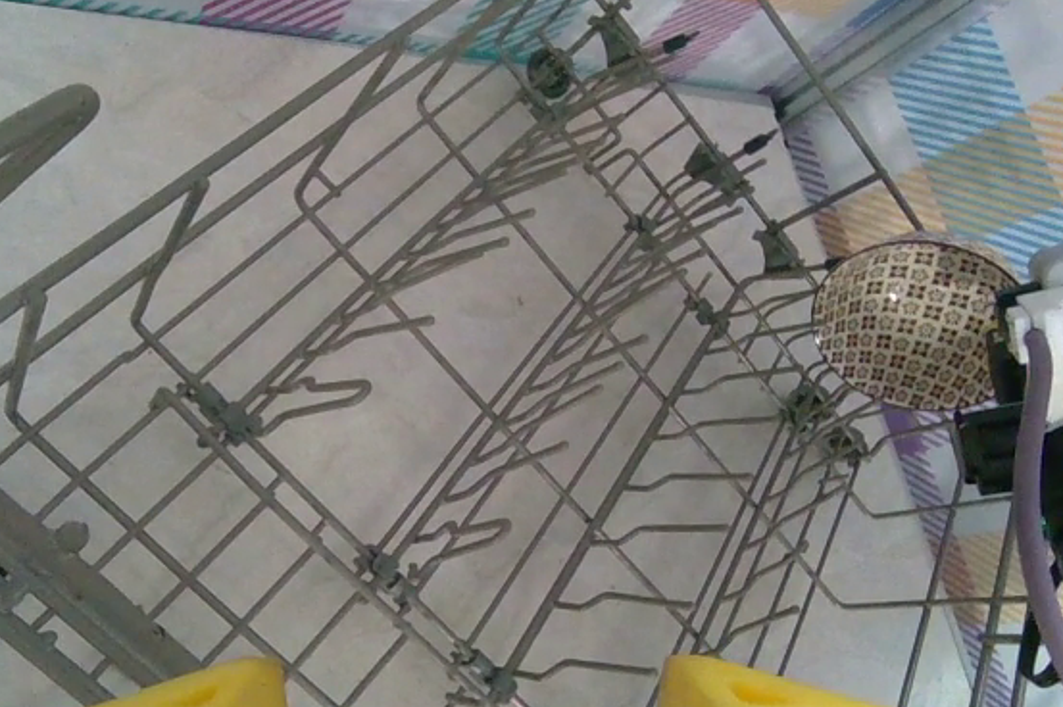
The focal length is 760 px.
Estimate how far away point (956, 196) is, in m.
0.688
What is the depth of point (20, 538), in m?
0.111
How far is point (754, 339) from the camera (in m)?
0.616
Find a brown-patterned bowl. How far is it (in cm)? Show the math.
Location: (906, 304)
Edges: (892, 402), (927, 233)
Apparent span = sqrt((927 - 892)**2 + (402 - 233)**2) = 173 px
Physical span ~ 9.3 cm
Depth = focal length * physical span / apparent span = 760 * 9.3 / 173 = 40.9 cm
